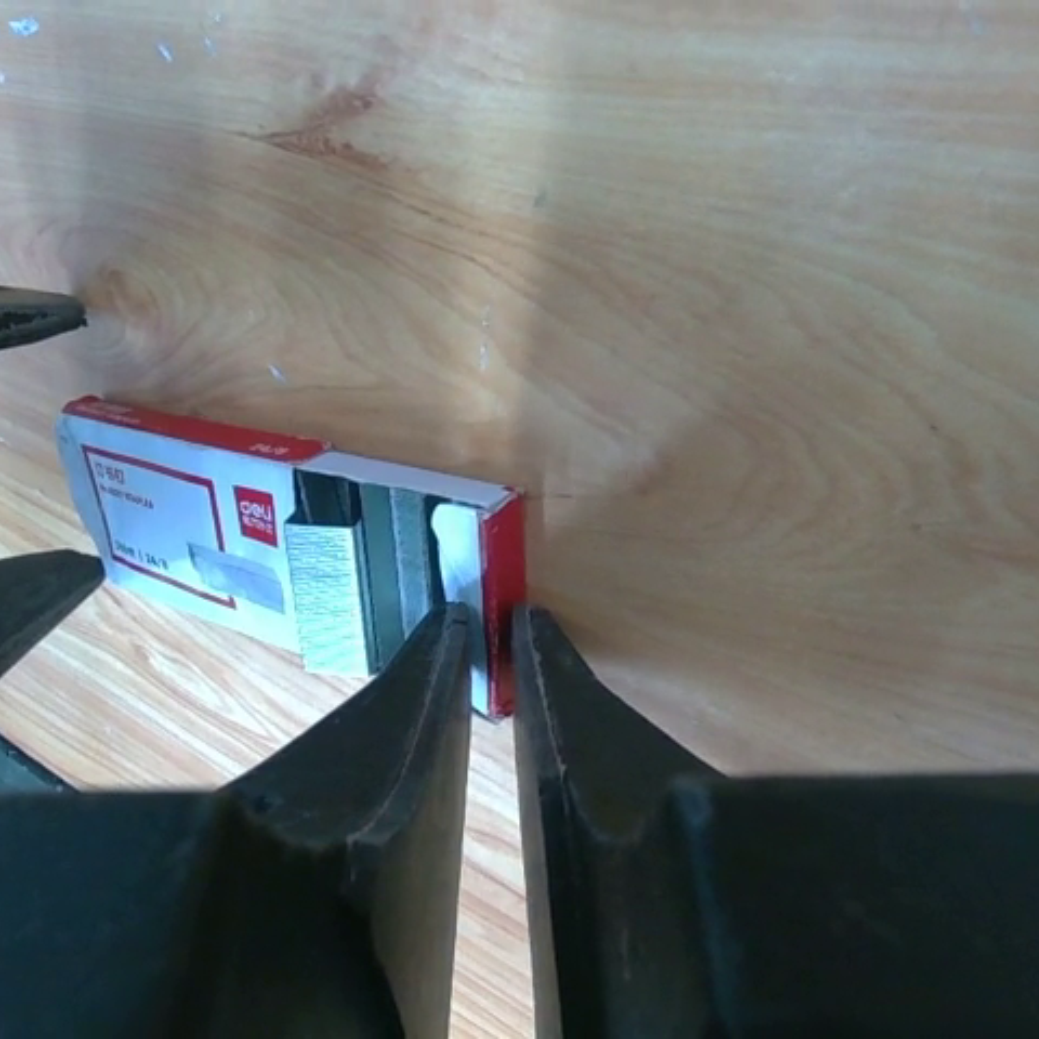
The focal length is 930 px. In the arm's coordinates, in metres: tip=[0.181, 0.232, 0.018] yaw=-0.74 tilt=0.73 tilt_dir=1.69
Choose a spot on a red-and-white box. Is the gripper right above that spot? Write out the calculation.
Red-and-white box: pixel (204, 496)
Spot straight below the gripper: (489, 605)
Offset right in the picture ≈ -0.055 m
Offset up in the picture ≈ 0.010 m
Picture right, in the arm's axes = (cos(yaw), sin(yaw)) = (cos(-0.74), sin(-0.74)) = (0.738, -0.674)
Picture up, in the arm's axes = (-sin(yaw), cos(yaw)) = (0.674, 0.738)
Move = offset right * picture right + offset up * picture up = -0.055 * (0.738, -0.674) + 0.010 * (0.674, 0.738) = (-0.034, 0.044) m
Goal = tip + move = (0.181, 0.232) + (-0.034, 0.044) = (0.147, 0.276) m
Length of the move = sqrt((-0.034)^2 + 0.044^2) = 0.056 m
Lined up (within 0.02 m)? 0.056 >= 0.02, so no
